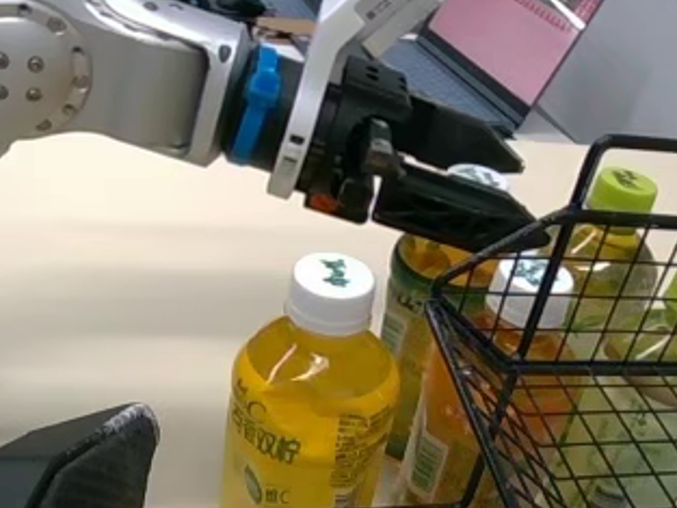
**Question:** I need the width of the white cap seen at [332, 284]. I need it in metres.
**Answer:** Best guess: 0.030 metres.

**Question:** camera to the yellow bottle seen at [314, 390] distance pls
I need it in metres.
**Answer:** I'd estimate 0.306 metres.

